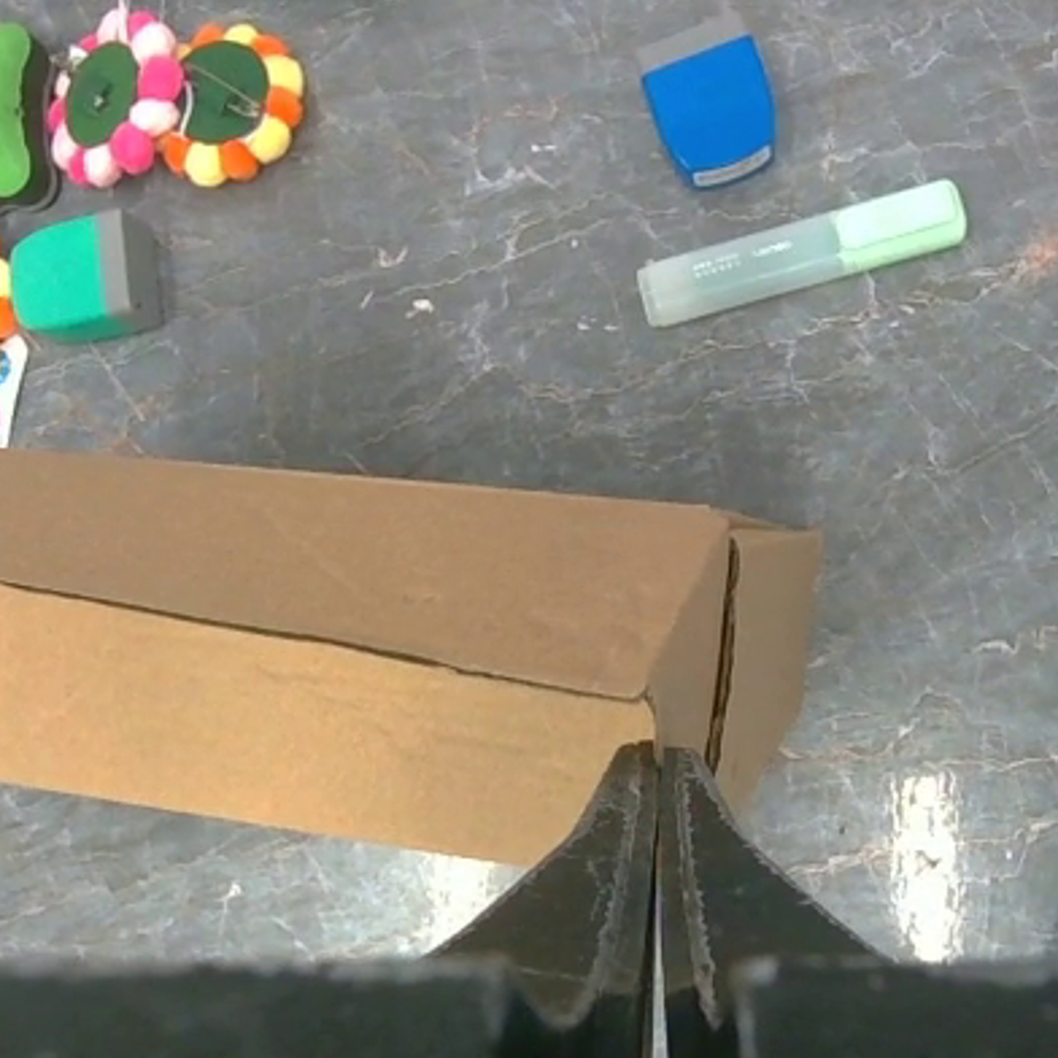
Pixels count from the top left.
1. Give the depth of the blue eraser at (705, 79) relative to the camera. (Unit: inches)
It's 14.8 inches away.
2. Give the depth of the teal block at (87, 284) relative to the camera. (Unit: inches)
It's 15.8 inches away.
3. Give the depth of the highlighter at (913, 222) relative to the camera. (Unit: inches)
It's 14.5 inches away.
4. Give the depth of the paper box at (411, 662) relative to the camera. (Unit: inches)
It's 6.8 inches away.
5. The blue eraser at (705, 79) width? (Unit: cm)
Looks like 4.3 centimetres.
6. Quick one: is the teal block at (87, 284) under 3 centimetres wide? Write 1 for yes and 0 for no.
0
